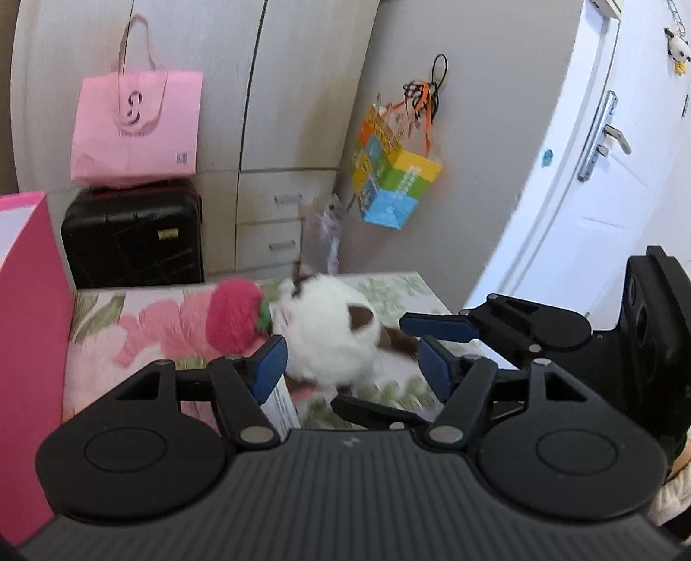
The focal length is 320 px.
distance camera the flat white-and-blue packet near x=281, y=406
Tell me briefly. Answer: Looking through the camera, the flat white-and-blue packet near x=281, y=406 is about 18.4 cm away.
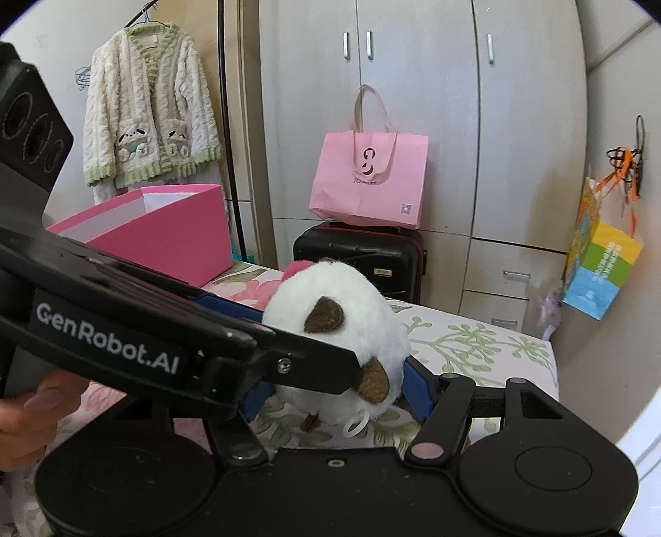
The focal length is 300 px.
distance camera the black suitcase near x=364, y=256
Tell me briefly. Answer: Looking through the camera, the black suitcase near x=364, y=256 is about 79.1 cm away.
